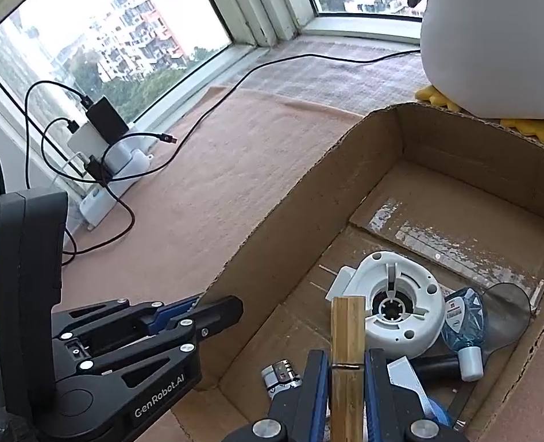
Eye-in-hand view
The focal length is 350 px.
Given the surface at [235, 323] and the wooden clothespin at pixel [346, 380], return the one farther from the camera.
the surface at [235, 323]
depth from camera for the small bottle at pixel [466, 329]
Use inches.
6.6 inches
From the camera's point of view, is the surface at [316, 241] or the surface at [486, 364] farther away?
the surface at [316, 241]
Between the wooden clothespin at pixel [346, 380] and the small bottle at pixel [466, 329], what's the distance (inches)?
4.0 inches
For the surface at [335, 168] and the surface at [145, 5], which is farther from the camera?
the surface at [145, 5]
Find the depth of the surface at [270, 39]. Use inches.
22.9 inches
